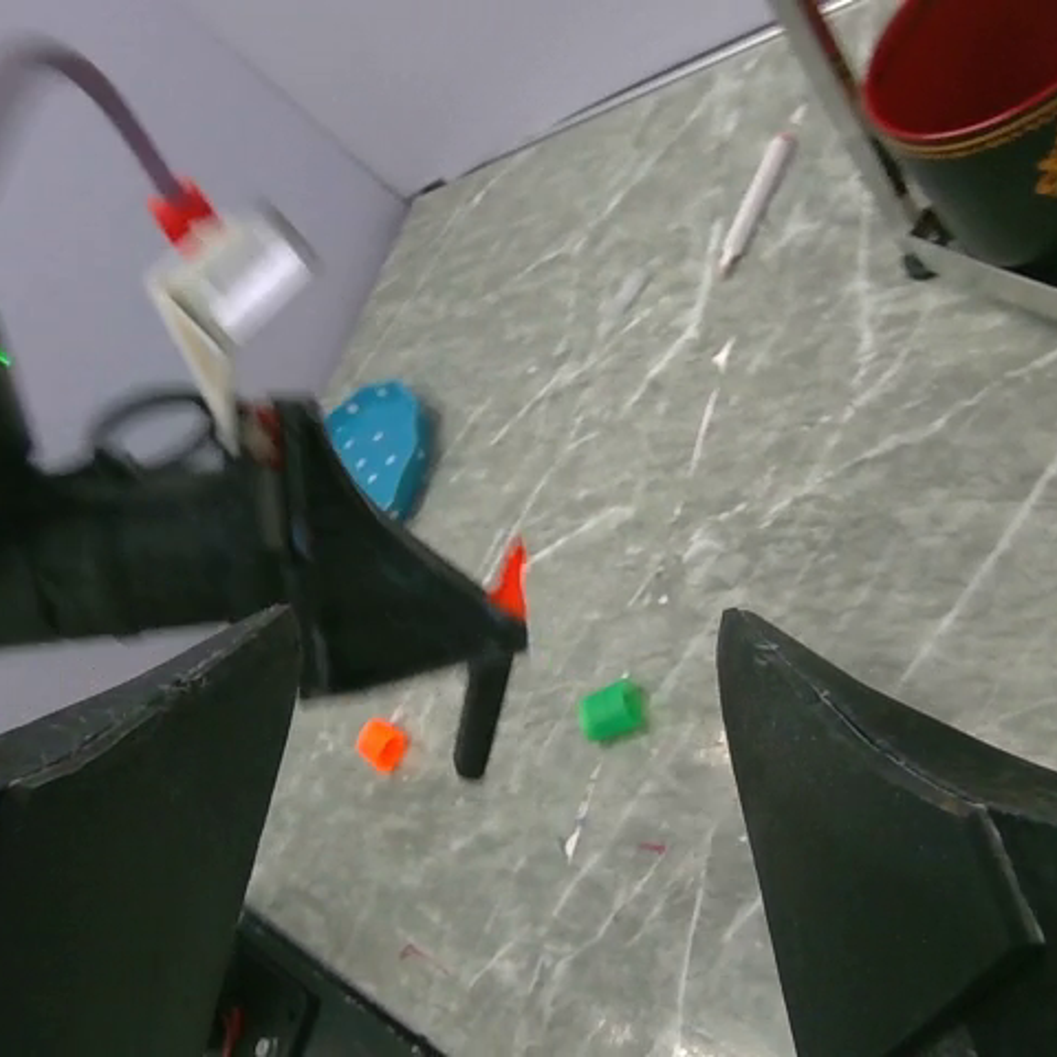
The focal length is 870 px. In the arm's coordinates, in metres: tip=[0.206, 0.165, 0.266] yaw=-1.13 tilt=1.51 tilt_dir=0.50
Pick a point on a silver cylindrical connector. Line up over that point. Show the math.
Silver cylindrical connector: at (232, 267)
Going straight down, the gripper lands at: (1006, 889)
Error right in the image ≈ -0.090 m
Error up in the image ≈ 0.142 m
Image right, in the arm's axes = (cos(yaw), sin(yaw)) = (cos(-1.13), sin(-1.13)) = (0.427, -0.904)
Image up, in the arm's axes = (-sin(yaw), cos(yaw)) = (0.904, 0.427)
Move = error right · image right + error up · image up = -0.090 · (0.427, -0.904) + 0.142 · (0.904, 0.427) = (0.090, 0.142) m
Goal = tip + move = (0.206, 0.165) + (0.090, 0.142) = (0.296, 0.307) m
Length of the move = √(0.090² + 0.142²) = 0.168 m
Already lined up (within 0.02 m)? 0.168 ≥ 0.02, so no
